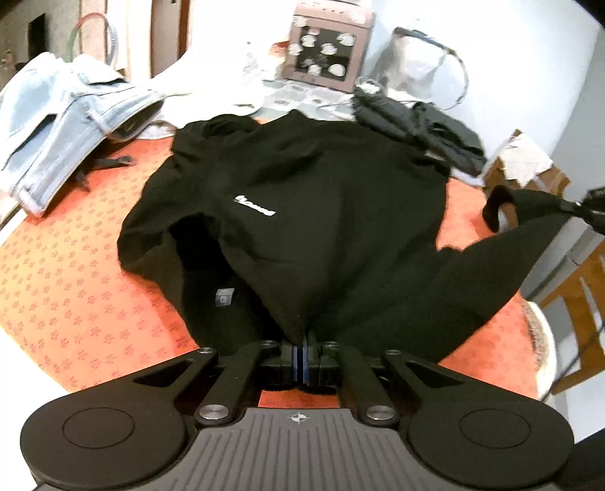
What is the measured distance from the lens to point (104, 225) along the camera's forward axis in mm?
313

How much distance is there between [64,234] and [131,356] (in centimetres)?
22.4

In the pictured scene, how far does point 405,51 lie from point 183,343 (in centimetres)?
92.9

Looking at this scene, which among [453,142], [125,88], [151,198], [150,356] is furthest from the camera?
[453,142]

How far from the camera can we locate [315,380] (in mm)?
104

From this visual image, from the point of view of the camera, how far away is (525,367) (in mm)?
268

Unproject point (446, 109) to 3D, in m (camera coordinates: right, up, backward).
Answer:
(0.501, 0.530, -0.770)

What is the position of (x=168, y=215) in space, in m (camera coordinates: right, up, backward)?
(-0.155, 0.058, -0.309)

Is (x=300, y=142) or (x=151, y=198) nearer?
(x=151, y=198)

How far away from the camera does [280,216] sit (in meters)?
0.35

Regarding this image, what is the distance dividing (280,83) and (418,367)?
1.04 meters

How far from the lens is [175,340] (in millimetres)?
234

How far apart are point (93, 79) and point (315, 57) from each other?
77.5cm

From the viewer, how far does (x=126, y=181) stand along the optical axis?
1.243ft

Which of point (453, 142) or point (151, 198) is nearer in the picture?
point (151, 198)

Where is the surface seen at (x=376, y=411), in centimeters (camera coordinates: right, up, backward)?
(1.9, -3.5, -6.0)

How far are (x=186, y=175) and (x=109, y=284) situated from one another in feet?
0.62

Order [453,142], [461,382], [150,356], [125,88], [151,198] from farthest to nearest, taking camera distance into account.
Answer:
[453,142], [125,88], [151,198], [150,356], [461,382]

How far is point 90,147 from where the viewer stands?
0.34m

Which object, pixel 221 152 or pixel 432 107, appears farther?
pixel 432 107

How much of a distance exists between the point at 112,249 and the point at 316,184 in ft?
0.98

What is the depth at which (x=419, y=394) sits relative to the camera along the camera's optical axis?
0.212 ft

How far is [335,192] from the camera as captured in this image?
40.9 cm
